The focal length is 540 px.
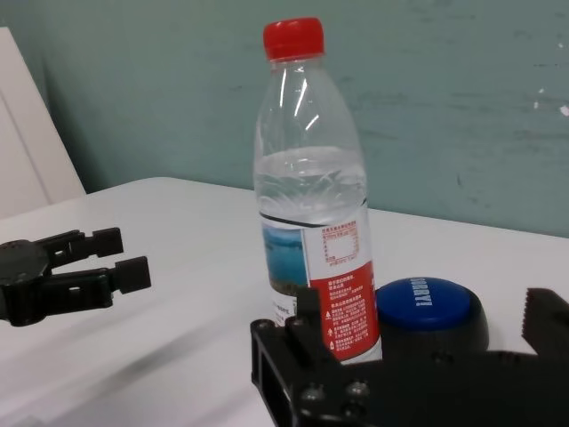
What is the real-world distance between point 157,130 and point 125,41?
0.531 feet

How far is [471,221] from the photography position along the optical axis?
1.962 feet

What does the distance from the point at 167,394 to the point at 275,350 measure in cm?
26.2

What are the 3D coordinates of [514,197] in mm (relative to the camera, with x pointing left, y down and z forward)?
(-227, -24, 556)

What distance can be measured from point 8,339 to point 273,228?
1.022 feet

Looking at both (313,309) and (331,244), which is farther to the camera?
(331,244)

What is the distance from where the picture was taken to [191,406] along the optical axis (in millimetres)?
352

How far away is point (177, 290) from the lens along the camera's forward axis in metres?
0.527

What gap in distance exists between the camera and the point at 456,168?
1.934 feet

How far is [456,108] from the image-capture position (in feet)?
1.862

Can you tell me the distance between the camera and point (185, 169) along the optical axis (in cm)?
96.0

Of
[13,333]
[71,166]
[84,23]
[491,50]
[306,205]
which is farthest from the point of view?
[71,166]

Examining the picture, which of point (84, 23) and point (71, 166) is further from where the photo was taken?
point (71, 166)

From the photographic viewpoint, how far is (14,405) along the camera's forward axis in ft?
1.242

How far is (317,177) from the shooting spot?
0.934 feet

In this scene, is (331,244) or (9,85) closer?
(331,244)

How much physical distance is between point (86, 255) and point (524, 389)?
330 millimetres

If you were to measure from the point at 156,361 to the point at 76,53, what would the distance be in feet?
2.902

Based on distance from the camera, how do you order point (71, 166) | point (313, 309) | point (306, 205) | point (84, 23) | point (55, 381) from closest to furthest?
point (313, 309) → point (306, 205) → point (55, 381) → point (84, 23) → point (71, 166)

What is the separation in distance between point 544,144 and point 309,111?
1.078ft

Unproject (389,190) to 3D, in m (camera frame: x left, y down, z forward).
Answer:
(-0.120, -0.037, 0.661)

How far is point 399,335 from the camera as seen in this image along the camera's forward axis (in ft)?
1.160

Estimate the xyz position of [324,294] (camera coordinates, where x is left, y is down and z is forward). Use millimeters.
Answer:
(-18, 41, 299)
